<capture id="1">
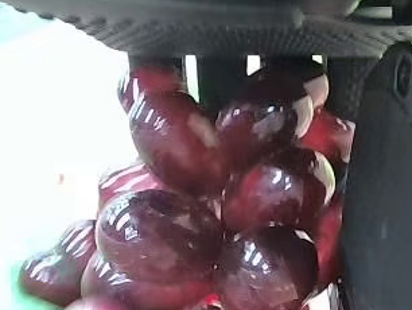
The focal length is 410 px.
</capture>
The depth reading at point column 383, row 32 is 7.4 centimeters.
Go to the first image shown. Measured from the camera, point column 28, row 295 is 11.3 centimeters away.
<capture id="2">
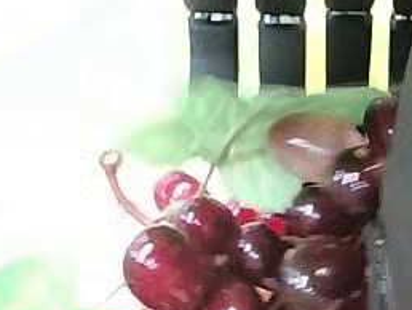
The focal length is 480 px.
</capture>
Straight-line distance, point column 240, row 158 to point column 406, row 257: 7.2 centimeters.
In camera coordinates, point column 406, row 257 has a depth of 7.9 centimeters.
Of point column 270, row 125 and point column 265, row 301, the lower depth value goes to point column 265, row 301.
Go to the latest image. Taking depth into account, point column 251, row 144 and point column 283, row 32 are 3.5 centimeters apart.
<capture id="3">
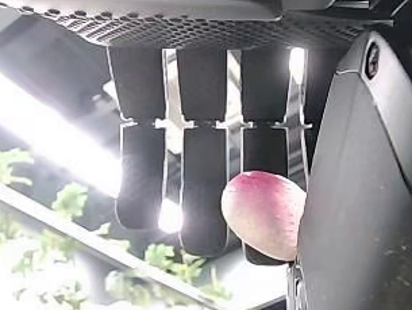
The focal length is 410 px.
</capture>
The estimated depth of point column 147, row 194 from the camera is 16.2 centimeters.
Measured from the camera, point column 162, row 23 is 7.8 centimeters away.
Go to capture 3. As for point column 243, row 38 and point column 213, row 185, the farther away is point column 213, row 185.
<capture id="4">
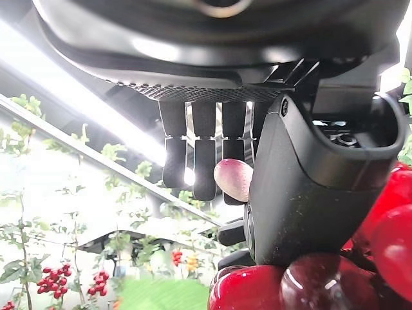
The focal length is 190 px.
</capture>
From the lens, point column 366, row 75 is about 5.6 centimeters away.
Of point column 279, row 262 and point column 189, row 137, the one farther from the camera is point column 189, row 137.
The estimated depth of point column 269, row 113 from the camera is 7.2 centimeters.
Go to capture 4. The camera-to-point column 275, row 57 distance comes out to 5.3 centimeters.
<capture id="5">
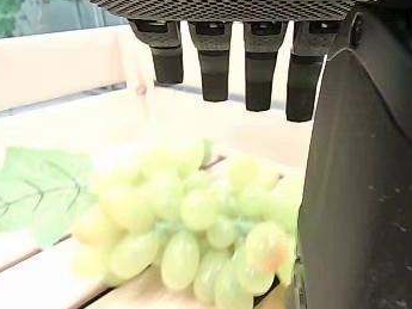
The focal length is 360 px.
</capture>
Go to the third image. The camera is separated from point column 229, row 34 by 8.8 centimeters.
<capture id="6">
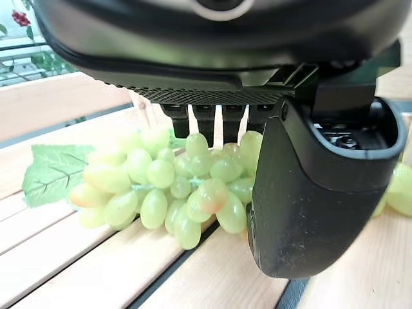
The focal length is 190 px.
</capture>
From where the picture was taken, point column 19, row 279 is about 13.6 centimeters away.
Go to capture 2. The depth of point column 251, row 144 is 14.3 centimeters.
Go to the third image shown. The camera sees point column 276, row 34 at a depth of 8.4 centimeters.
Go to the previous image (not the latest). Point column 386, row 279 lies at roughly 6.2 centimeters from the camera.
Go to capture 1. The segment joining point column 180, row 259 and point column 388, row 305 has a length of 4.1 centimeters.
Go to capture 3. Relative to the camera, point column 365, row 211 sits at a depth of 5.7 centimeters.
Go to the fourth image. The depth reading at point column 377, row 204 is 7.1 centimeters.
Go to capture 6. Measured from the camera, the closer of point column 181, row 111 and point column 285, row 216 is point column 285, row 216.
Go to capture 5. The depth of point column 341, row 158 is 6.4 centimeters.
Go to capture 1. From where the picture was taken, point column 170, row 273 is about 8.3 centimeters away.
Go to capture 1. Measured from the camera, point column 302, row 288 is 7.6 centimeters away.
